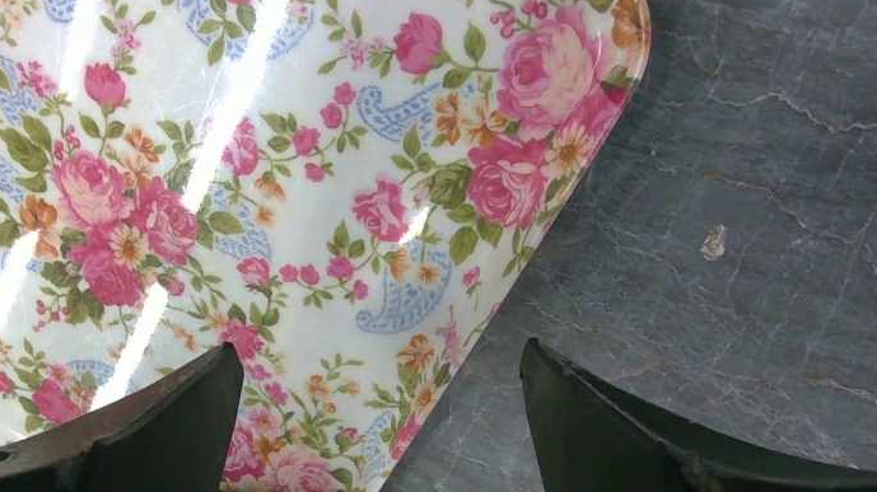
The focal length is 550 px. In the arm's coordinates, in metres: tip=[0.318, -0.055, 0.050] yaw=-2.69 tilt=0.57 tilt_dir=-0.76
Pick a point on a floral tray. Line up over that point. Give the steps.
Floral tray: pixel (262, 168)
Where the gripper would land: (407, 302)
Gap right in the image: about -0.049 m
Gap up in the image: about 0.044 m
Image right, in the arm's axes = (cos(yaw), sin(yaw)) = (cos(-2.69), sin(-2.69)) = (-0.900, -0.436)
Image up, in the arm's axes = (-sin(yaw), cos(yaw)) = (0.436, -0.900)
Move = gap right * image right + gap up * image up = -0.049 * (-0.900, -0.436) + 0.044 * (0.436, -0.900) = (0.063, -0.018) m
Target = tip + move = (0.318, -0.055) + (0.063, -0.018) = (0.381, -0.073) m
Distance to move = sqrt(0.063^2 + (-0.018)^2) = 0.066 m
Lined up before the move (within 0.02 m)? 0.066 >= 0.02, so no
